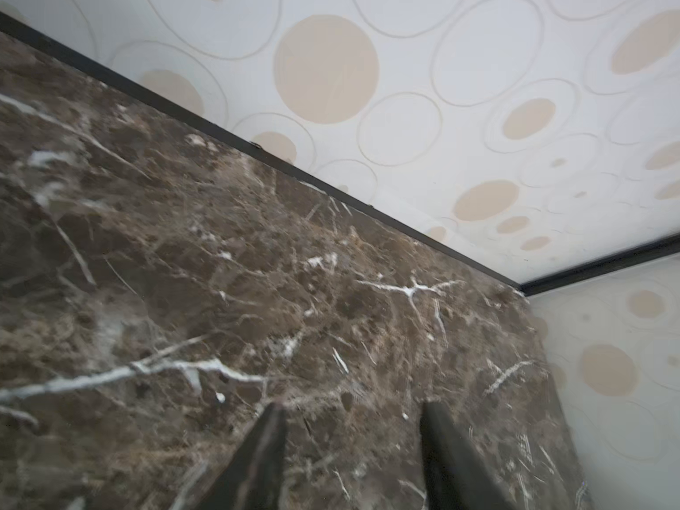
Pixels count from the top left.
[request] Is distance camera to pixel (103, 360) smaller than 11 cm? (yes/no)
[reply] No.
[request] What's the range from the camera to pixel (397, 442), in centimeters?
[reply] 31 cm.
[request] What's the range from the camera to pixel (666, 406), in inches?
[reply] 22 in.
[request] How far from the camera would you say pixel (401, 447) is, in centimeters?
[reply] 31 cm.
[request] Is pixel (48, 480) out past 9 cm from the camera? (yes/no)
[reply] Yes.
